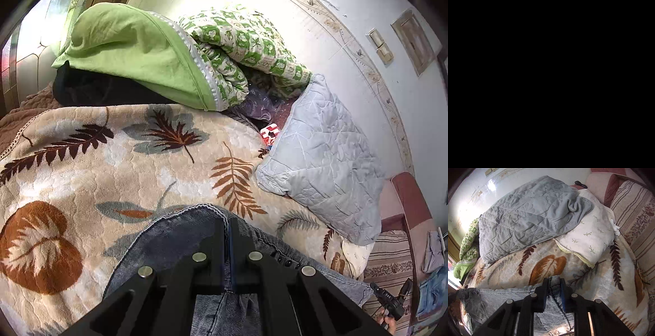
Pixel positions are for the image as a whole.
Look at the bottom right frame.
### Give me the range from the camera to the grey quilted cover @ (x=525, y=219). (in cm) Round it.
25 centimeters.

### Check whether the distance from the camera to the point at (x=574, y=238) is below 62 centimeters.
Yes.

### Which is nearer in depth, the cream pillow @ (x=587, y=240) or the point at (x=532, y=269)?
The cream pillow @ (x=587, y=240).

### How much deeper does the point at (x=513, y=236) sit in the image than the point at (x=581, y=269) (cm)? Round it.
4 centimeters.

### How far is the point at (x=567, y=203) from where the picture was taken (cm)? Round it.
20 centimeters.

### distance from camera to the point at (x=544, y=197) (cm)? Round it.
22 centimeters.

### How far from the camera would you say the point at (x=569, y=278) is (cm)? Round it.
22 centimeters.

### From the cream pillow @ (x=587, y=240), how far is the point at (x=513, y=236) (cm)? Round it.
26 centimeters.

